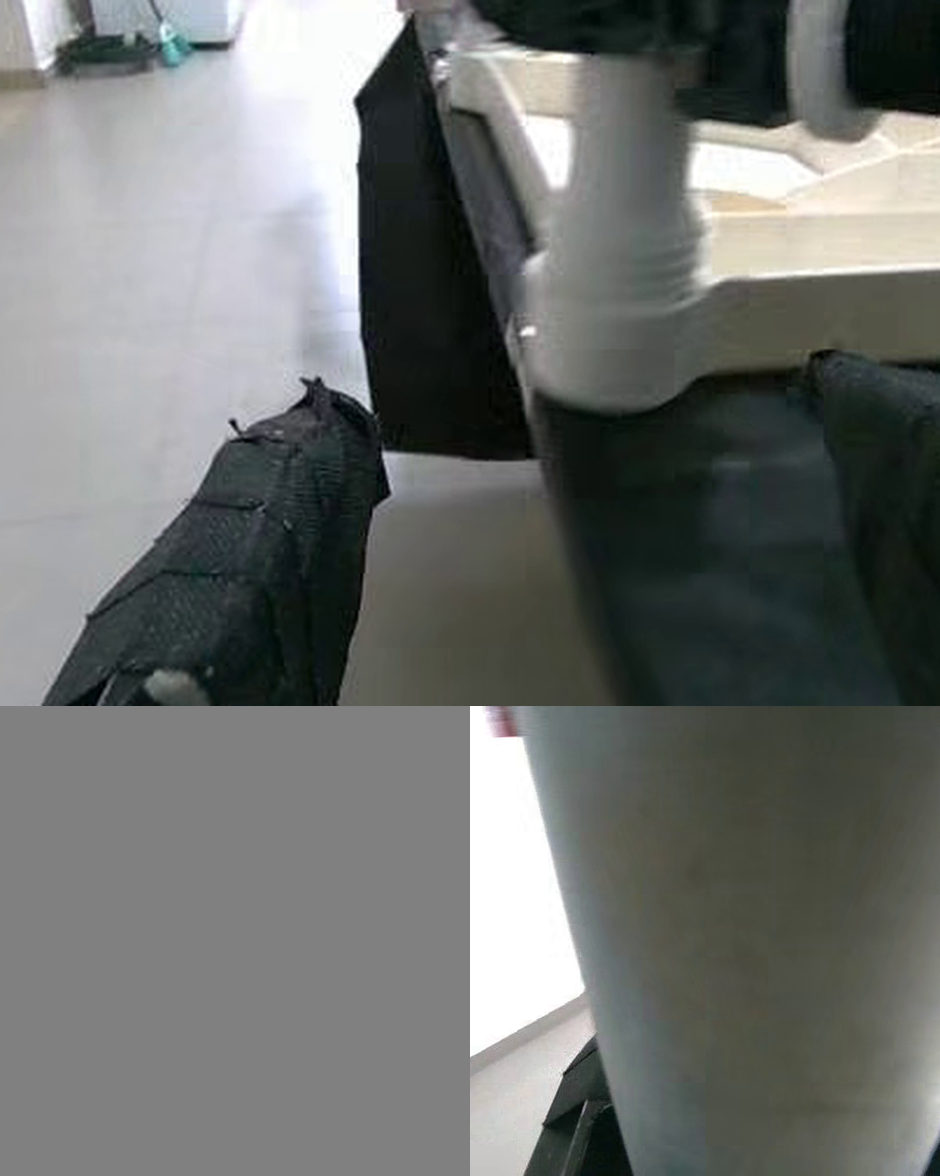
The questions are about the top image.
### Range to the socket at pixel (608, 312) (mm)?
274 millimeters.

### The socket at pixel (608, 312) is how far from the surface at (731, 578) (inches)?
3.4 inches.

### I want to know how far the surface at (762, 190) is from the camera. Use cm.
41.2 centimeters.

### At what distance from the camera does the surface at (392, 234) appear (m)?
0.887 meters.

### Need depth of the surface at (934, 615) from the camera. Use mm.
74 millimeters.

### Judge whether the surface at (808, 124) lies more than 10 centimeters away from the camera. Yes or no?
Yes.

